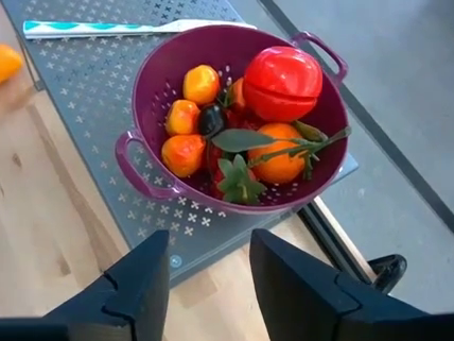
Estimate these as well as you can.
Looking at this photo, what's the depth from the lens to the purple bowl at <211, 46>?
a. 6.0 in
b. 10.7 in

b

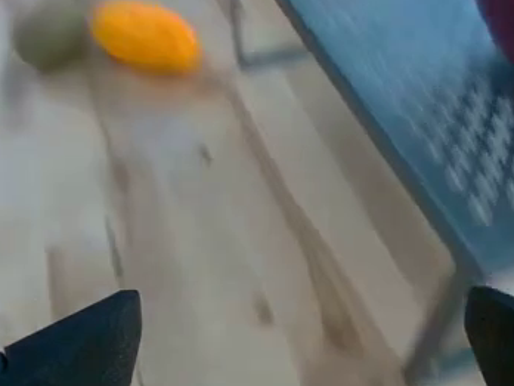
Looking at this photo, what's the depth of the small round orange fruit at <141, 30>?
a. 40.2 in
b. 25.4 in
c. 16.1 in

c

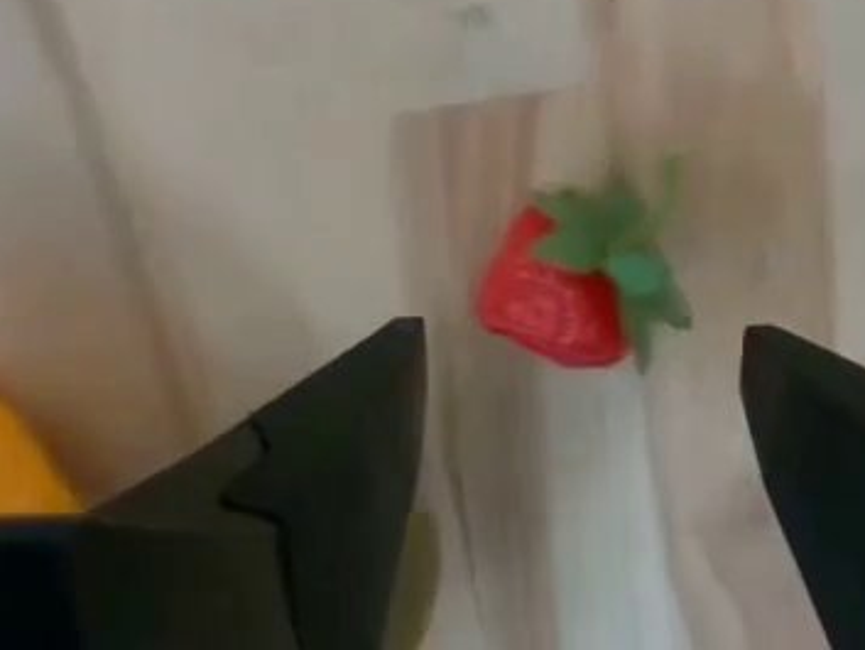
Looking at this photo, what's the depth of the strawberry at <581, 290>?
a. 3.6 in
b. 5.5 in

b

